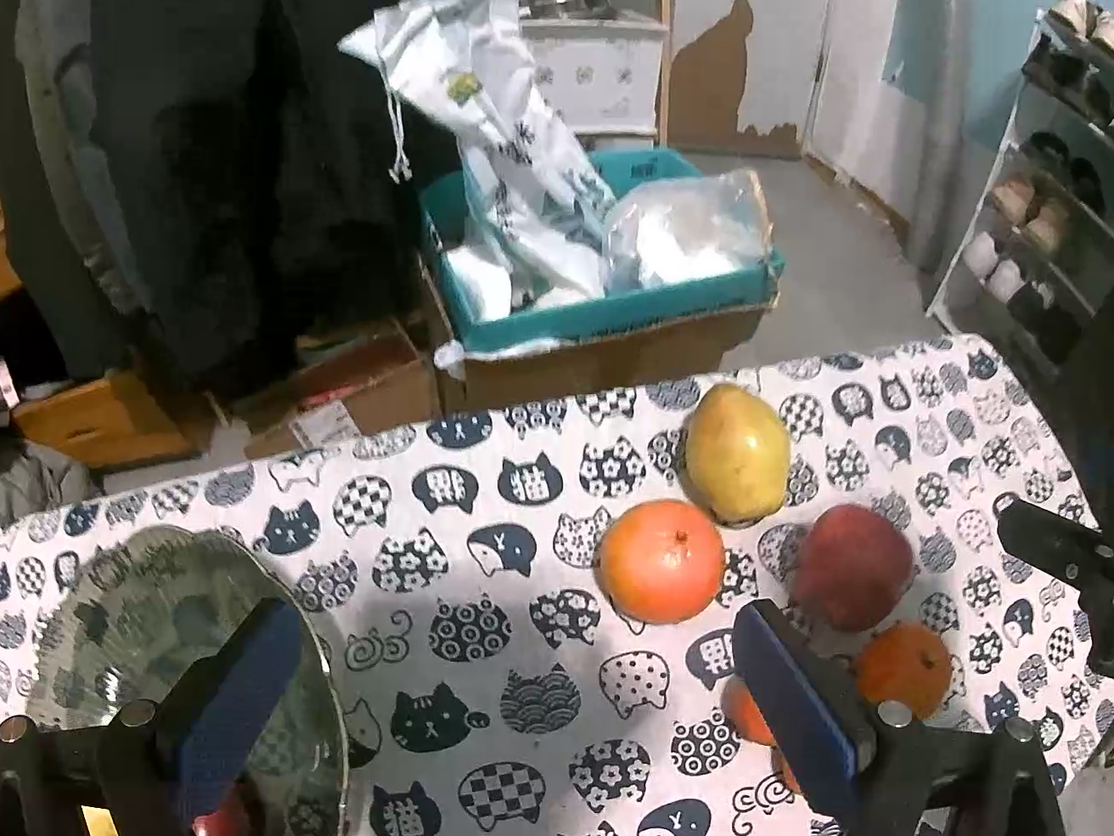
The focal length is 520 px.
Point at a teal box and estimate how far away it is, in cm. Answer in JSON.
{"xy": [624, 171], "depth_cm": 61.3}
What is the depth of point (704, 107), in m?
1.317
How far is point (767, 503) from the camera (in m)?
0.271
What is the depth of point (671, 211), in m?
0.471
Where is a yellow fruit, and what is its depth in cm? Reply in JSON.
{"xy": [737, 450], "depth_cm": 27.0}
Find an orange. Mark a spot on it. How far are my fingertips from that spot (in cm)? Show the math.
Where the fingertips would meet: pixel (513, 587), depth: about 13.1 cm
Orange: pixel (661, 558), depth: about 24.0 cm
Ahead = object depth - fingertip depth = 24.0 - 13.1 = 10.9 cm
Right of the fingertips: about 7.1 cm
Down from the fingertips: about 1.7 cm
Straight-line distance = sqrt(ahead^2 + right^2 + down^2) = sqrt(10.9^2 + 7.1^2 + 1.7^2) = 13.1 cm
